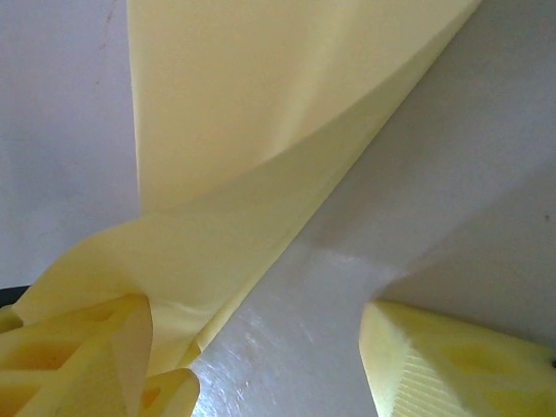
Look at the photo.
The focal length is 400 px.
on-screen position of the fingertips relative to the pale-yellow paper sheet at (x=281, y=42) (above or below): below
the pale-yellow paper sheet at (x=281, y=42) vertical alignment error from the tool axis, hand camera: 0.059 meters up
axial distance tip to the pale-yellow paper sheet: 0.019 meters
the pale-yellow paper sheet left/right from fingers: 0.004 meters to the right
